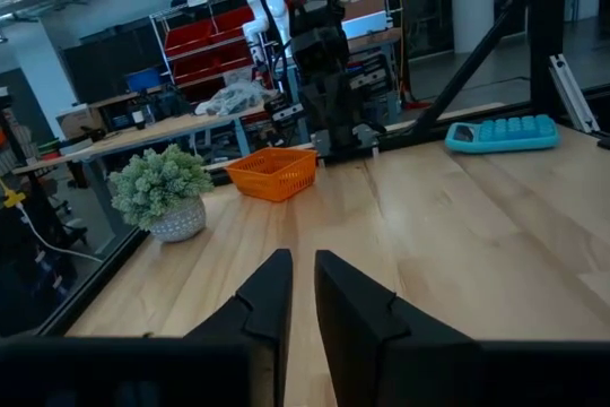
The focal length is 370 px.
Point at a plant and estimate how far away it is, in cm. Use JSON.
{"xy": [164, 179], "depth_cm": 53.4}
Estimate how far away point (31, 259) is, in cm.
214.3
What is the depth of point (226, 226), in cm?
59.0
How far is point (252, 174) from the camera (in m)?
0.639
